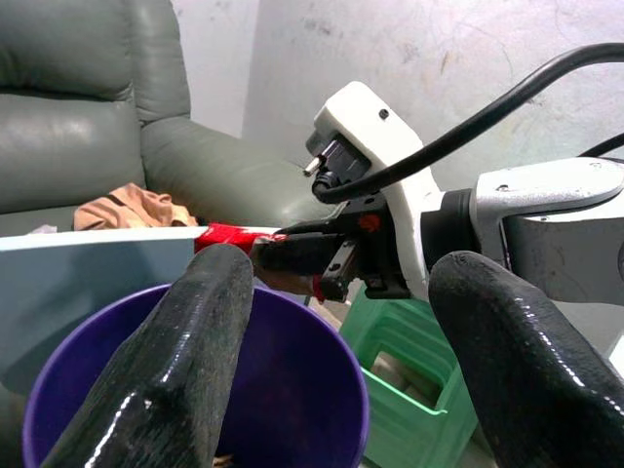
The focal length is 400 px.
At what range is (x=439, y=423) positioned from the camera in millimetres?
765

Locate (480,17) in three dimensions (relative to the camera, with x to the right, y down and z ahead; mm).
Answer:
(371, -490, 879)

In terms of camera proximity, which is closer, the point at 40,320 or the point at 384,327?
the point at 40,320

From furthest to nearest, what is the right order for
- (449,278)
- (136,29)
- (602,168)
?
1. (136,29)
2. (602,168)
3. (449,278)

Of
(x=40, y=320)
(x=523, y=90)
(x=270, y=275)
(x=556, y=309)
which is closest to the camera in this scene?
(x=556, y=309)

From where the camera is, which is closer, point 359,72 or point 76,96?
point 76,96

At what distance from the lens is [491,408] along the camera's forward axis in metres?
0.074

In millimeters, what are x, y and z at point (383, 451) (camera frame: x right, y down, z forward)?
(147, 460, 840)

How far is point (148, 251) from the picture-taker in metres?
0.433

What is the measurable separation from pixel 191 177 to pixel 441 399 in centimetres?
70.1

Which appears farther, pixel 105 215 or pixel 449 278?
pixel 105 215

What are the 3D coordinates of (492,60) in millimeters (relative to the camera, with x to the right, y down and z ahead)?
(396, -389, 874)

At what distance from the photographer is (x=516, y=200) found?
0.527ft

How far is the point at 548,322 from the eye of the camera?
6.6cm

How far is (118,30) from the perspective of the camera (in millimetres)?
913

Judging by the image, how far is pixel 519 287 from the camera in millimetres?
75

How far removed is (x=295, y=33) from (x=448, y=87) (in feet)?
1.869

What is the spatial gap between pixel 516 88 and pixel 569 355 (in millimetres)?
99

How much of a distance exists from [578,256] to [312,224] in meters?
0.132

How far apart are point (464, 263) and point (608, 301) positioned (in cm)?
10.3

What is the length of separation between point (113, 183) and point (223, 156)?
0.887 ft

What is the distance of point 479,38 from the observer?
2.906 ft

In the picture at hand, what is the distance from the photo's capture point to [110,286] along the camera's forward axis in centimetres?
43.1
